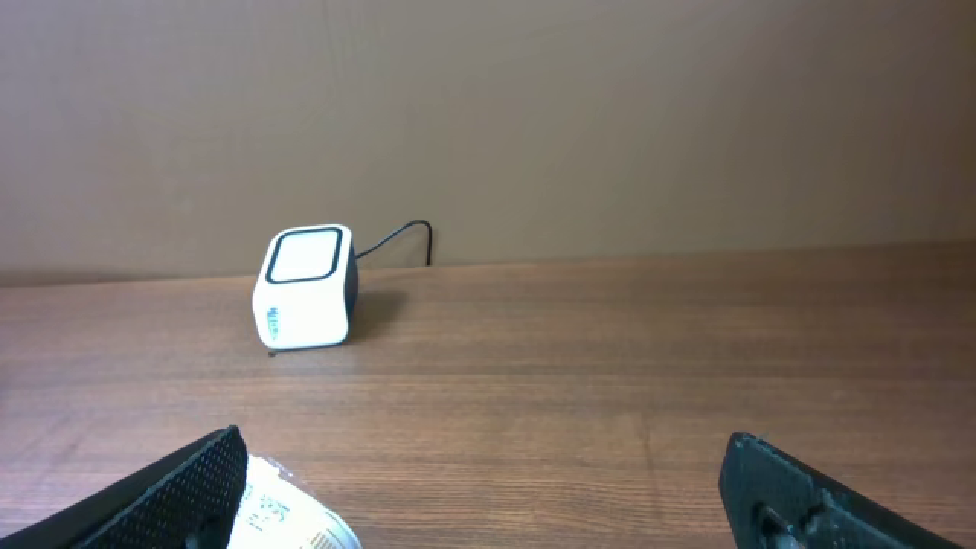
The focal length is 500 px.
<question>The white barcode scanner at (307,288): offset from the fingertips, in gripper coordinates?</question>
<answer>Left by 0.171 m; down by 0.139 m; forward by 0.351 m.</answer>
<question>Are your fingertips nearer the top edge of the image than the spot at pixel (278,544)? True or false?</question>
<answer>True.</answer>
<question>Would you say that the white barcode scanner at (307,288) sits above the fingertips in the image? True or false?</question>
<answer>True.</answer>
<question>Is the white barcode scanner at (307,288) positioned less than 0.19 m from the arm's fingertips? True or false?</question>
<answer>False.</answer>
